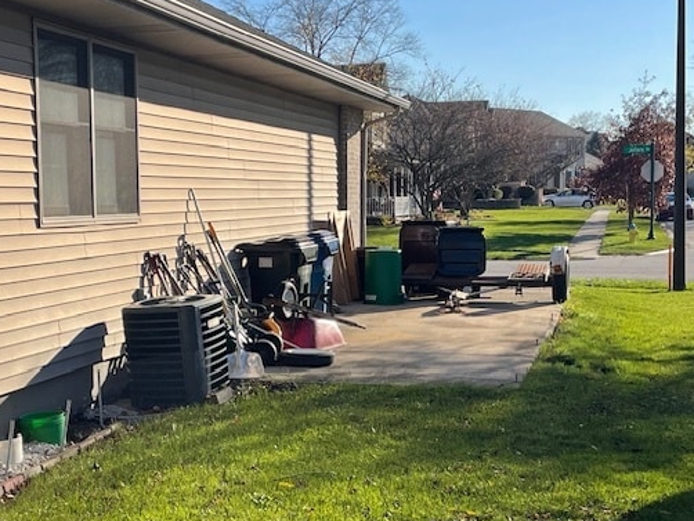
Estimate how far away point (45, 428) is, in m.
7.070
